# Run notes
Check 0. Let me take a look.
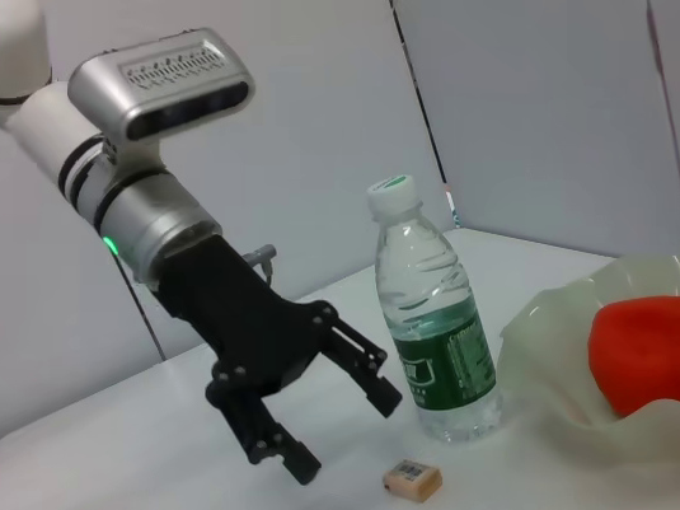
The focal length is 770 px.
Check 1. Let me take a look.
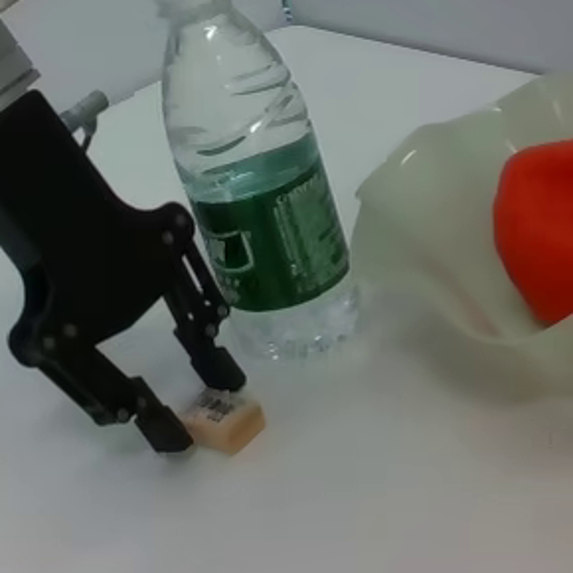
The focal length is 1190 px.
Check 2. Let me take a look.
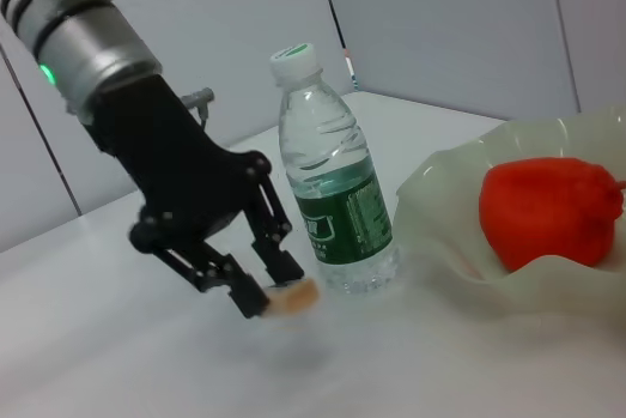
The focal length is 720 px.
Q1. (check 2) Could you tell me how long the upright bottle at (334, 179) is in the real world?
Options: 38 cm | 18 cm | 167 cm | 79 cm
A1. 18 cm

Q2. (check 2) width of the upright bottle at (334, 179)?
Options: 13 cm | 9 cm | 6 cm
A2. 6 cm

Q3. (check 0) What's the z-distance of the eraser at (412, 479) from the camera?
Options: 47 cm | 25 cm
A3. 47 cm

